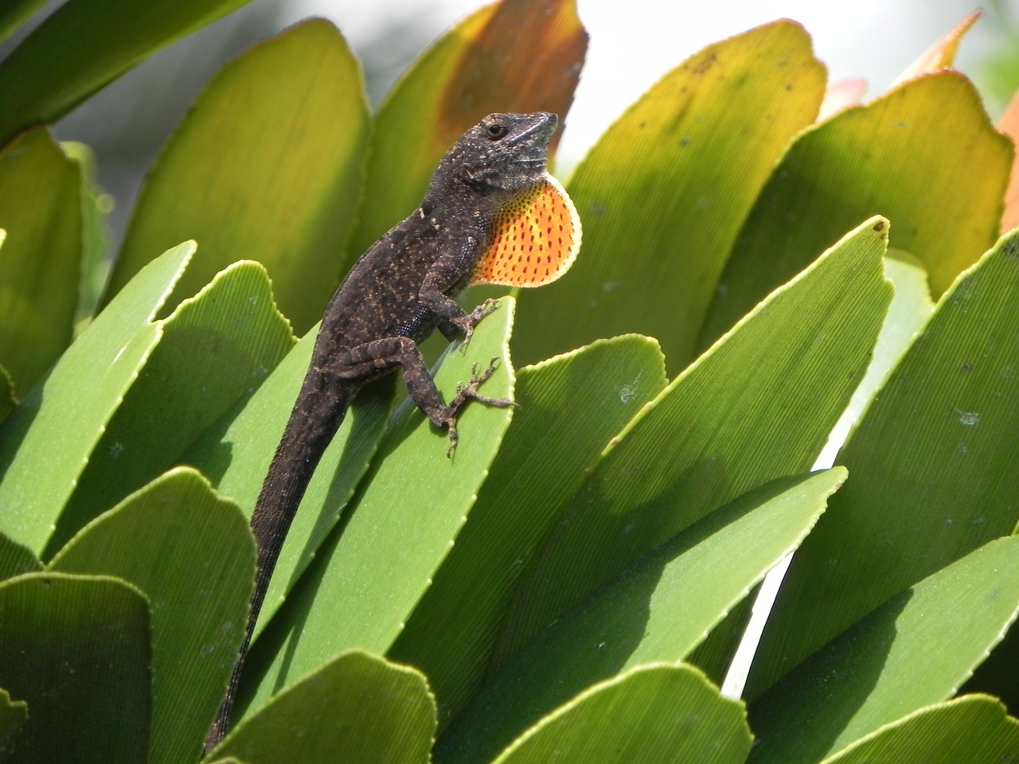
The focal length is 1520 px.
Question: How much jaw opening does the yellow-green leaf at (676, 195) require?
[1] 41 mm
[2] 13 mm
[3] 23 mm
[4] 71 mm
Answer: 1

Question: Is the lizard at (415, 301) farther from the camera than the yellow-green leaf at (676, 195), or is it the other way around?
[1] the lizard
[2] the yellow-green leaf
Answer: 1

